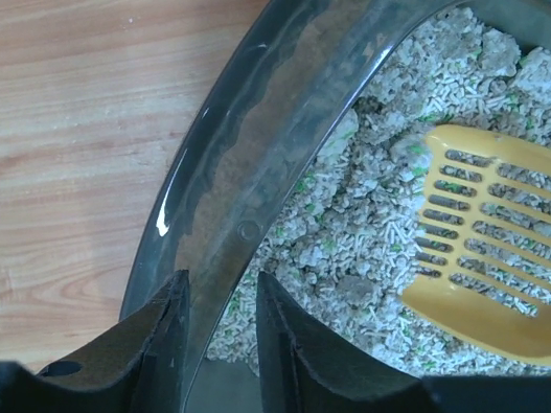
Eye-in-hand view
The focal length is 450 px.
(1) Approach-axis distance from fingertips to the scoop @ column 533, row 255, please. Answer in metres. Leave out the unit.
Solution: 0.065
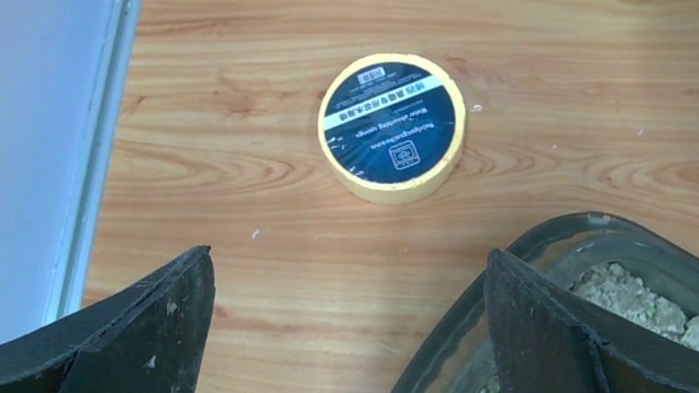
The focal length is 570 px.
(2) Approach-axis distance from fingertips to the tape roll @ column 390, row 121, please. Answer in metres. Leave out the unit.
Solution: 0.216
